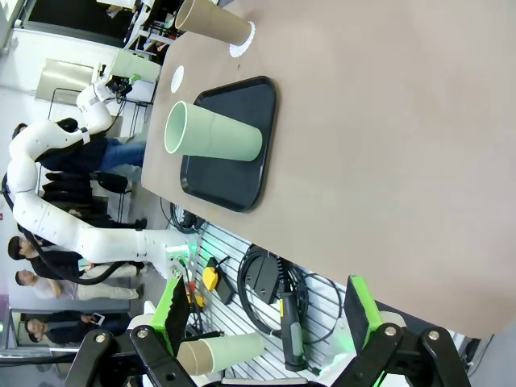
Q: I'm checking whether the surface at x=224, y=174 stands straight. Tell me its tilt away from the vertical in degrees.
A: 90 deg.
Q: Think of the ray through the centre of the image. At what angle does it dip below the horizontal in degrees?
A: 40 deg.
